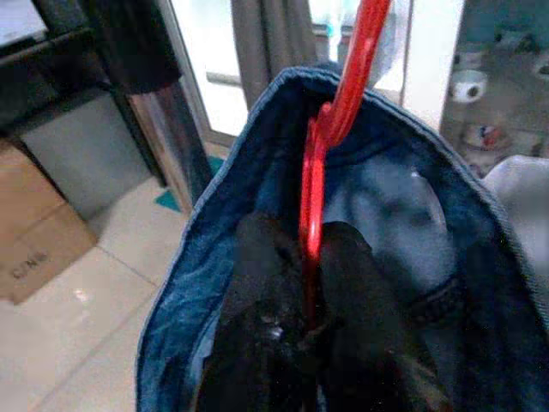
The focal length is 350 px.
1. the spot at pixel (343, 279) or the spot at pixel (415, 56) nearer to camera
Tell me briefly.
It looks like the spot at pixel (343, 279) is nearer.
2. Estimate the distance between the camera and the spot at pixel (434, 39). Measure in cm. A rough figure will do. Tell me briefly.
It's 48 cm away.
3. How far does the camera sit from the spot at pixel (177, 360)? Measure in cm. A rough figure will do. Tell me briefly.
Close to 16 cm.
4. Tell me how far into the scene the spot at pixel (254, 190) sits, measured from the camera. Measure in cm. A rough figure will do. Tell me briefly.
About 12 cm from the camera.
